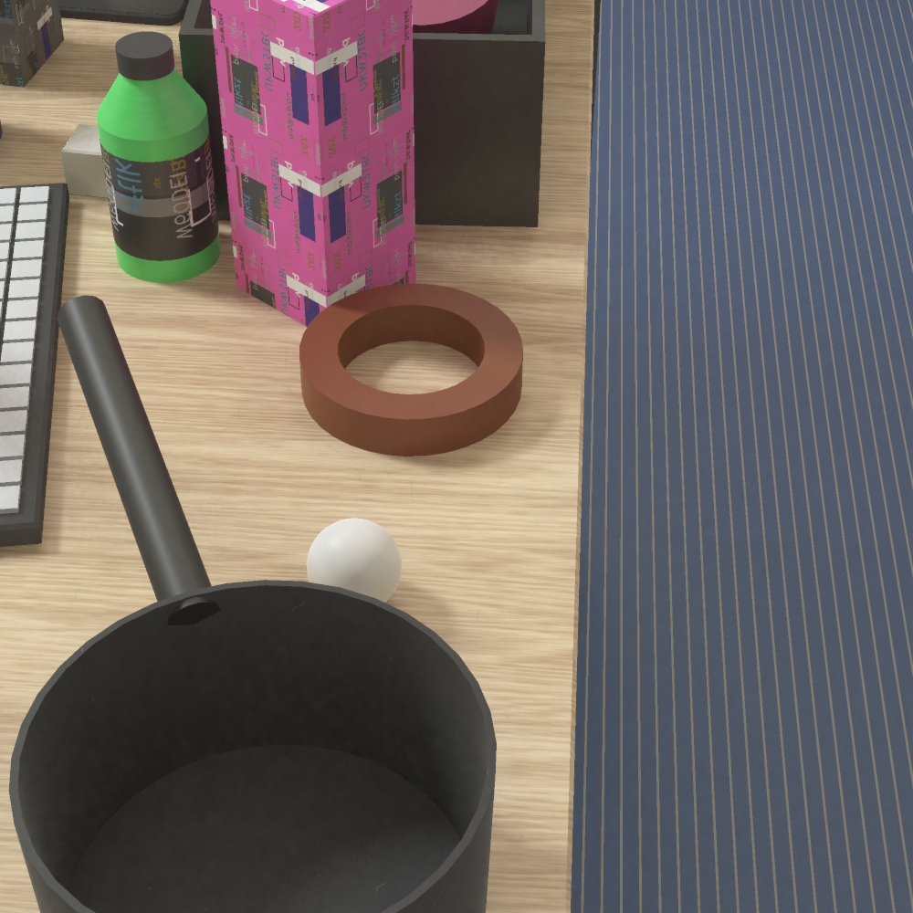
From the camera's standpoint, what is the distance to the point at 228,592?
0.693m

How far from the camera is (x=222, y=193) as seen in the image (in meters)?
1.045

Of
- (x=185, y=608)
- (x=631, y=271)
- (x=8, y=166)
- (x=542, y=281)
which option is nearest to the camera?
(x=185, y=608)

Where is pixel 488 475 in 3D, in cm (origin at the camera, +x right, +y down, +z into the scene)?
(1.6, 0.9, 88.7)

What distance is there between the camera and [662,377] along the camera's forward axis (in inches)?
88.76

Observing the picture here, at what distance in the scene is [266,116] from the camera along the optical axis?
2.981 ft

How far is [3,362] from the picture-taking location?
926 millimetres

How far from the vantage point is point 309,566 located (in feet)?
2.621

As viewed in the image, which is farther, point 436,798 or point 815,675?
point 815,675

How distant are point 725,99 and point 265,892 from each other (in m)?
2.265

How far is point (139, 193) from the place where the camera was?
97.2 cm

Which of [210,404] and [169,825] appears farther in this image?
[210,404]

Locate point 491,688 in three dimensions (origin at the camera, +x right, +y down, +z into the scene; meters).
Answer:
(0.015, 0.101, 0.780)

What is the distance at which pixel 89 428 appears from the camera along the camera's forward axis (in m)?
0.913

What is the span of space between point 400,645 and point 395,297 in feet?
1.022

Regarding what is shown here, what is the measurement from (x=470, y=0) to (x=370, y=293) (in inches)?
7.25

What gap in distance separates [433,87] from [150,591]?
13.45 inches

